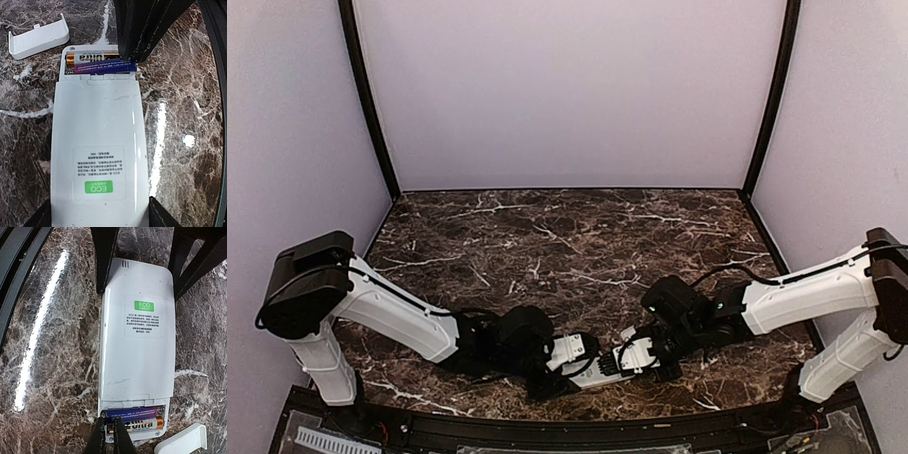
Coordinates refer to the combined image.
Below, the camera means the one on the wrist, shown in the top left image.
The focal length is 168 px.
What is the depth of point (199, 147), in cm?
10.5
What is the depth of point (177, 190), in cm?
9.7
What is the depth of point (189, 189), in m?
0.097
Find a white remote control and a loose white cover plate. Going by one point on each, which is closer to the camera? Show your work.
White remote control: at (98, 146), depth ≈ 9.0 cm
Loose white cover plate: at (37, 39), depth ≈ 13.7 cm
Depths: 9.0 < 13.7
Closer: white remote control
